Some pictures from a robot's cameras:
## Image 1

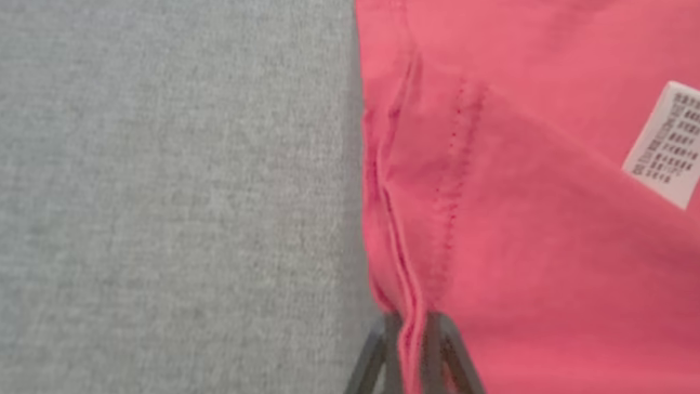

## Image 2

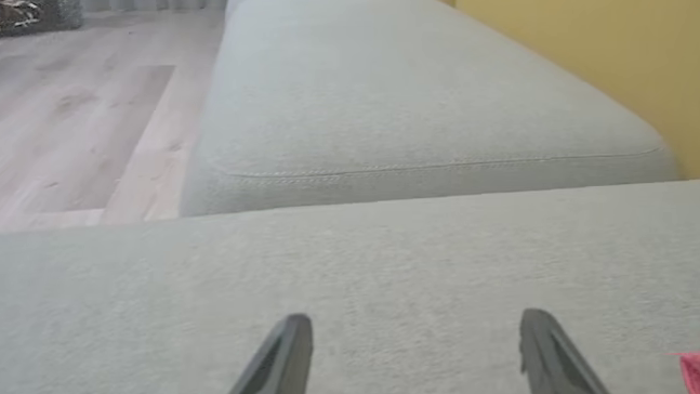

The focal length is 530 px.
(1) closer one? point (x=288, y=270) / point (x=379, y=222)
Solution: point (x=288, y=270)
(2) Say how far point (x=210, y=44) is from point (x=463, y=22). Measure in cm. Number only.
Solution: 179.0
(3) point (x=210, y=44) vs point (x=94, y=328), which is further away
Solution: point (x=210, y=44)
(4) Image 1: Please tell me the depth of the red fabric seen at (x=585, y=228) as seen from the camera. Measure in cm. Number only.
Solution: 13.1
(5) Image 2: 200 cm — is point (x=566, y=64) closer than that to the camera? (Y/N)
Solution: Y
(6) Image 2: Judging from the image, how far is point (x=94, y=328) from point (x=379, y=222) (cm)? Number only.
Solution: 17.7
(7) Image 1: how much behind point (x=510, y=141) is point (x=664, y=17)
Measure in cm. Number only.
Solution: 7.1
